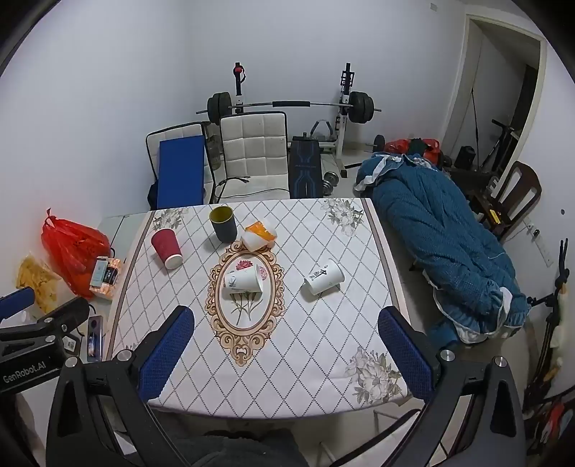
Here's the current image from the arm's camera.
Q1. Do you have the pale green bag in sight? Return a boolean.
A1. false

Q2. At which pixel can you see a blue quilt, and how far away, in cm? (Use 'none' if it's out of view.)
A2. column 442, row 248, 108.5 centimeters

